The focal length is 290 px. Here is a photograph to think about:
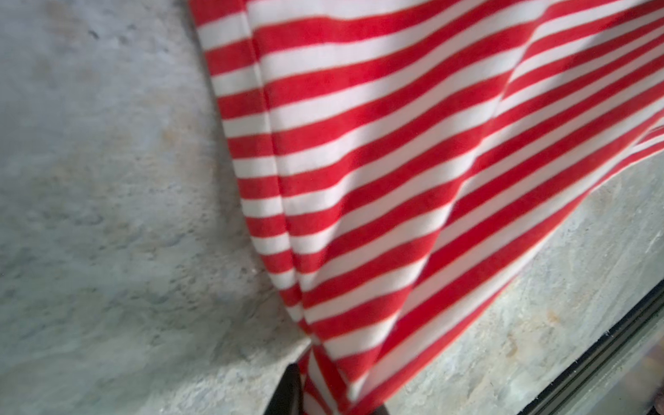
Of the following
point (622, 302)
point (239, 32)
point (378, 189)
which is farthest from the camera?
point (622, 302)

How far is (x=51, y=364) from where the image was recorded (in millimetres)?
73

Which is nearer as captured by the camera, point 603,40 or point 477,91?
point 477,91

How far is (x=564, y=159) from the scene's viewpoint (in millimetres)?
105

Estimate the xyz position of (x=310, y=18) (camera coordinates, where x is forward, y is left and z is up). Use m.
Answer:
(0.063, 0.005, 0.038)

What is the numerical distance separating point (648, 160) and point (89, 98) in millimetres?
308

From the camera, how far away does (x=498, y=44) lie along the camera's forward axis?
0.266 feet

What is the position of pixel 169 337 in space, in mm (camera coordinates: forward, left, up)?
(86, 49, -37)

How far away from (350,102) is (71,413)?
113 mm

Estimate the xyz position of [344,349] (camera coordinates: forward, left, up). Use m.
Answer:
(0.075, -0.003, -0.035)

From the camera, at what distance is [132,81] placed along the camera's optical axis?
6.3cm

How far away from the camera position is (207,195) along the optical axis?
0.256ft

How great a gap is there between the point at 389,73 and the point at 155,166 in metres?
0.06

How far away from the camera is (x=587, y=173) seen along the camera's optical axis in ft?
0.34

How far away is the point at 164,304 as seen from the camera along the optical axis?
8.2 centimetres

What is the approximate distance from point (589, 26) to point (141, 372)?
19.2 centimetres

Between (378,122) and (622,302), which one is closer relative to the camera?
(378,122)

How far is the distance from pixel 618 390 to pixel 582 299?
293mm

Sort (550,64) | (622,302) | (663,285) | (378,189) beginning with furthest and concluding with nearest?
(663,285)
(622,302)
(550,64)
(378,189)

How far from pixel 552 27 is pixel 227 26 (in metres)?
0.11

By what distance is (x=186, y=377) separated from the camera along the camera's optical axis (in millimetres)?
93

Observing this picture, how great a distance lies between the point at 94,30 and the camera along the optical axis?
58 mm

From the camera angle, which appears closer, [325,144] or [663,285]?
[325,144]
